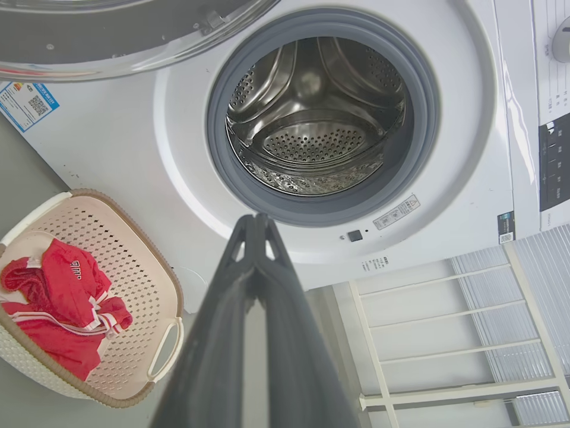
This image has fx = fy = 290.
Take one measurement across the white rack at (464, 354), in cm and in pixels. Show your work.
Real size ~ 98.1 cm
Edge pixels: (377, 376), (548, 334)
Apparent size = sqrt((548 - 377)**2 + (376 - 334)**2) = 176 px
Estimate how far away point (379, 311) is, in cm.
201.1
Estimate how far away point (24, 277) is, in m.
0.43
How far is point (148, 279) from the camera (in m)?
0.57
